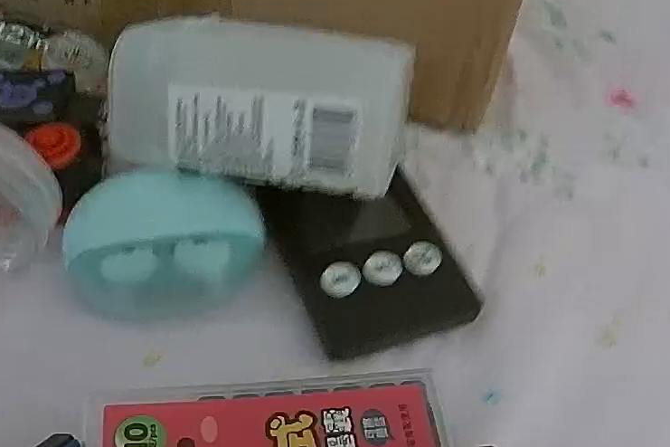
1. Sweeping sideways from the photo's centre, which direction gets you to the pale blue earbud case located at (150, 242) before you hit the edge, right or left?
left
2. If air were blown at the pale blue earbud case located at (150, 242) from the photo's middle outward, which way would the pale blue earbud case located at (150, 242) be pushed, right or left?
left
